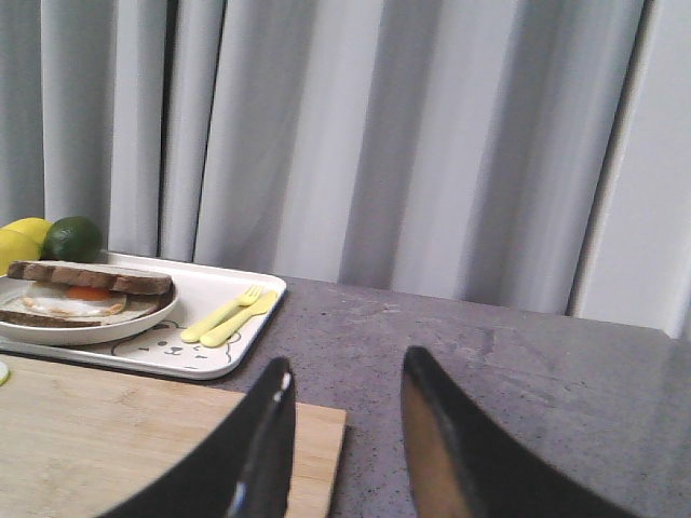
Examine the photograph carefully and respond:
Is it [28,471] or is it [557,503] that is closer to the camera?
[557,503]

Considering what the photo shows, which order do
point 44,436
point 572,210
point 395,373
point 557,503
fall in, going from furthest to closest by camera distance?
point 572,210 → point 395,373 → point 44,436 → point 557,503

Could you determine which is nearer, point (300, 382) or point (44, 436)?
point (44, 436)

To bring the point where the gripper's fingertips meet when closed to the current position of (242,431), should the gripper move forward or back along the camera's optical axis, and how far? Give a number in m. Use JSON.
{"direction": "back", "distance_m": 0.034}

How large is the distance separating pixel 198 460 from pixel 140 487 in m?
0.306

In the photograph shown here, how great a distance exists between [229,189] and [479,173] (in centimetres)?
35.4

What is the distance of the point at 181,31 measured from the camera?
0.711 metres

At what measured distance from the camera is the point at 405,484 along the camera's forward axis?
1.261 feet

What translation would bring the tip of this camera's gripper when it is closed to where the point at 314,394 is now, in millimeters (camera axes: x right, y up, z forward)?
(-28, -103, 371)

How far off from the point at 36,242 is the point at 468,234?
1.852 feet

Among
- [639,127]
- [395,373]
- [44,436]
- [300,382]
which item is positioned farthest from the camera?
[639,127]

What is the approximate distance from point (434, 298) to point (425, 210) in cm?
12.6

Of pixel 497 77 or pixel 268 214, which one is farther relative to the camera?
pixel 268 214

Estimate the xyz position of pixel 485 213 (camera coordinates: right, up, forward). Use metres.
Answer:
(0.200, 0.047, 0.746)

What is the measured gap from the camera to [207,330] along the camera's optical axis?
566mm

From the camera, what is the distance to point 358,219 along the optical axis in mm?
769

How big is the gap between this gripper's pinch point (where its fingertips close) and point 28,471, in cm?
31.9

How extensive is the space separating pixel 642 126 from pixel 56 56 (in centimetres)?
77.7

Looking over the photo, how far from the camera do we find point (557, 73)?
70.7cm

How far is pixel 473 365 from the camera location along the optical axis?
576 millimetres

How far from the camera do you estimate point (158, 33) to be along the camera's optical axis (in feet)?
2.364

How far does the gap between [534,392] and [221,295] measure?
1.248 feet

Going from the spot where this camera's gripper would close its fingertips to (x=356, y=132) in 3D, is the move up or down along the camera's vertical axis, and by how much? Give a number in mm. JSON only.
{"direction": "up", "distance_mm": 189}

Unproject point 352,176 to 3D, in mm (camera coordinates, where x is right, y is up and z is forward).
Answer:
(14, 99, 744)

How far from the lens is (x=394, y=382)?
20.53 inches

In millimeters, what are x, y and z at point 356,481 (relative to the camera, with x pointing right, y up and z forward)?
(10, -168, 382)

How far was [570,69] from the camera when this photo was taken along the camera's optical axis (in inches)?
27.51
